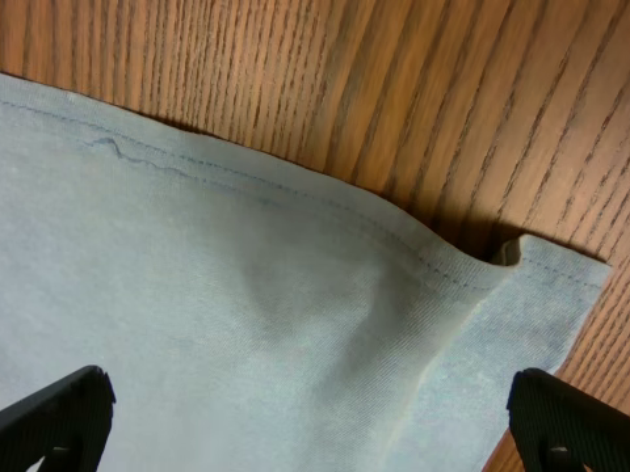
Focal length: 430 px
Project the fingertip-to-cloth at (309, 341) vector onto the approach axis: how long is it?
A: 1.9cm
B: 6.7cm
C: 1.0cm
D: 3.6cm
=> B
